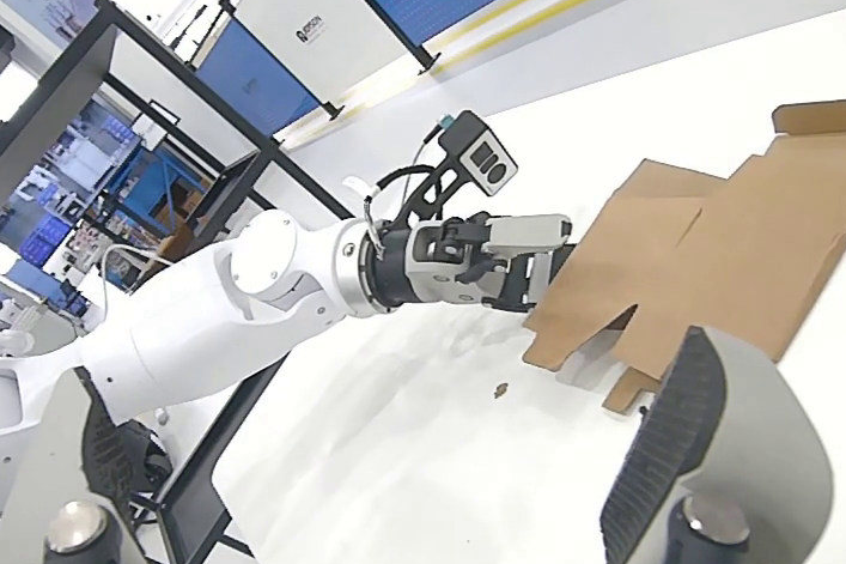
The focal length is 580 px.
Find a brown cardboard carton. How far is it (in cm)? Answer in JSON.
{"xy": [742, 250], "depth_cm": 32.7}
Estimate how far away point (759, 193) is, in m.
0.340
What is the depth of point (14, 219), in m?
3.074
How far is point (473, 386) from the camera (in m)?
0.467
